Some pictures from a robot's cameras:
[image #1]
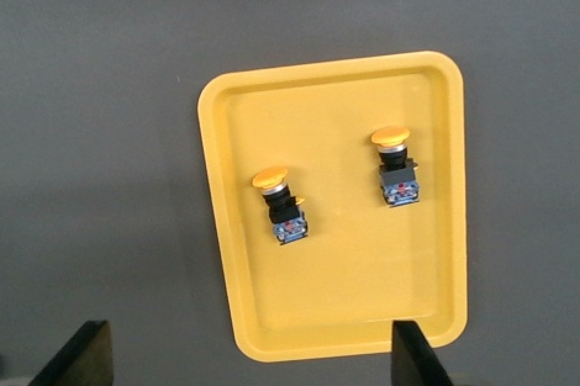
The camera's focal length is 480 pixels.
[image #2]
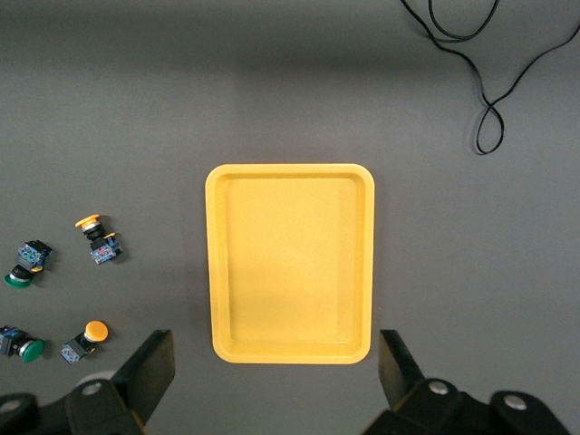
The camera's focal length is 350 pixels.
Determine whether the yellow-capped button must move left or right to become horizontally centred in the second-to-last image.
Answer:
left
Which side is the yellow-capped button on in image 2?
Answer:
left
